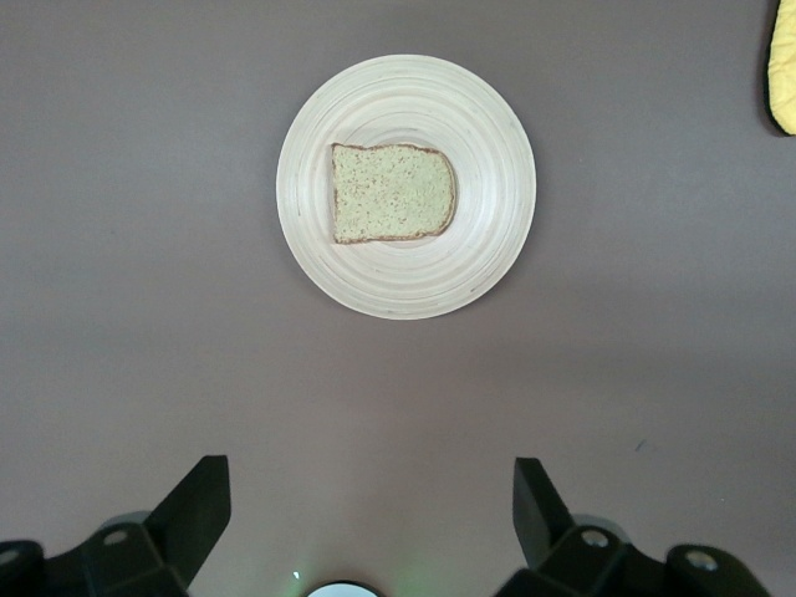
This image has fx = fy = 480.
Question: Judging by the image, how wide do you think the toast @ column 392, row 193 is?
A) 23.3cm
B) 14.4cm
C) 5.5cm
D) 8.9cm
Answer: B) 14.4cm

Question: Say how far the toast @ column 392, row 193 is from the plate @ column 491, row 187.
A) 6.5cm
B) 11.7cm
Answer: B) 11.7cm

